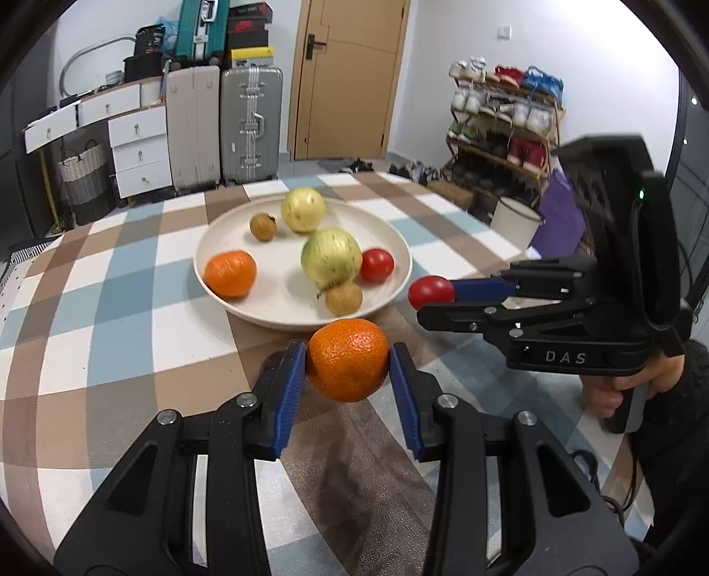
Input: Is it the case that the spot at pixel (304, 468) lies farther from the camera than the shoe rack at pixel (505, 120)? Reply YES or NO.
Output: NO.
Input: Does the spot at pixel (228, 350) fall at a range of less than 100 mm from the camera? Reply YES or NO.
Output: NO.
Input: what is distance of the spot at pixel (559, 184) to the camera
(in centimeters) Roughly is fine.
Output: The spot at pixel (559, 184) sits about 122 cm away.
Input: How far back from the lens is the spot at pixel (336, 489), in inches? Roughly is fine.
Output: Depth: 6 in.
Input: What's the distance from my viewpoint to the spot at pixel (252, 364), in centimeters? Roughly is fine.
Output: Looks like 22 cm.
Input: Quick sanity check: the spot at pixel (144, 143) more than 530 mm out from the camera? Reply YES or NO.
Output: YES.
